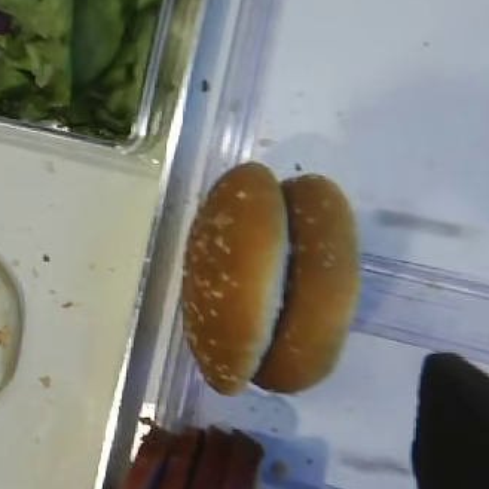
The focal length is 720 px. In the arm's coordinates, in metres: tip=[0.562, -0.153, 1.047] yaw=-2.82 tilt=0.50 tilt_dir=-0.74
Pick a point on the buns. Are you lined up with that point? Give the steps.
Buns: pixel (266, 278)
Spot straight below the gripper: (262, 322)
Offset right in the image ≈ 0.002 m
Offset up in the image ≈ 0.015 m
Image right, in the arm's axes = (cos(yaw), sin(yaw)) = (cos(-2.82), sin(-2.82)) = (-0.949, -0.316)
Image up, in the arm's axes = (-sin(yaw), cos(yaw)) = (0.316, -0.949)
Move = offset right × image right + offset up × image up = 0.002 × (-0.949, -0.316) + 0.015 × (0.316, -0.949) = (0.003, -0.015) m
New position = tip + move = (0.562, -0.153) + (0.003, -0.015) = (0.565, -0.168) m
Distance to move = √(0.003² + (-0.015)²) = 0.015 m
Lined up (within 0.02 m)? 0.015 < 0.02, so yes
